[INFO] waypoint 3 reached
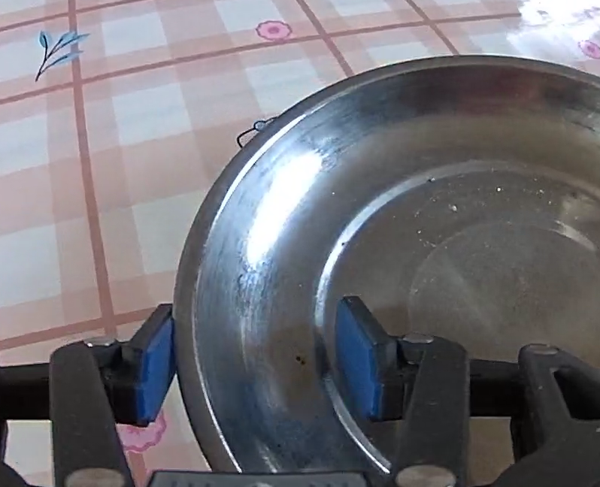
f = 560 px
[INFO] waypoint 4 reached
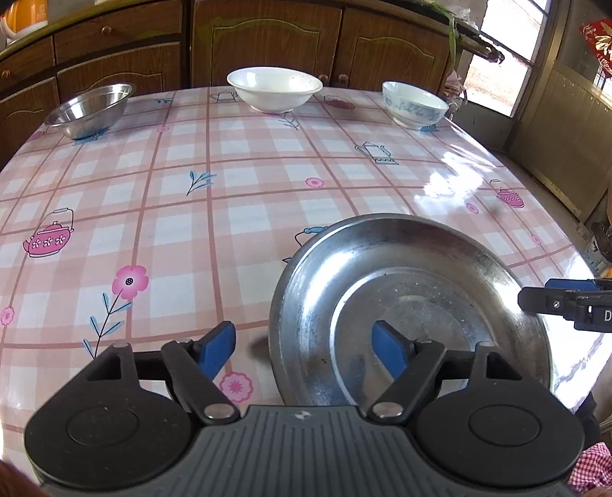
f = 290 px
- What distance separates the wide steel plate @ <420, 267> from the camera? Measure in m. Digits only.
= 0.203
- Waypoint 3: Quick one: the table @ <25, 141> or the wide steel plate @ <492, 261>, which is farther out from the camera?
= table
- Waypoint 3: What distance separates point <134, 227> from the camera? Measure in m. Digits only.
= 0.219
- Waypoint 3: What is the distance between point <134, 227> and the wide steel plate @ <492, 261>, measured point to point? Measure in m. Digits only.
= 0.137
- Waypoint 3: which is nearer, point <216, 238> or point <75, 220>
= point <216, 238>
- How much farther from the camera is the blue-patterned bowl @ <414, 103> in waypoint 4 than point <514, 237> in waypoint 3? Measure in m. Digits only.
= 0.202
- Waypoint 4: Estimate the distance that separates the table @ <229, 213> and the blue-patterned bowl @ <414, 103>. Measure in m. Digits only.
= 0.362
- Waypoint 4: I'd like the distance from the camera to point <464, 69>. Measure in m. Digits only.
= 1.109
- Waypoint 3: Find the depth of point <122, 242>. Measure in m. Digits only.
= 0.215
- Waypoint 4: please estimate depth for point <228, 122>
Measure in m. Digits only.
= 0.368
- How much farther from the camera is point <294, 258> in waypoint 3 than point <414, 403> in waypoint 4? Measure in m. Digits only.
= 0.113
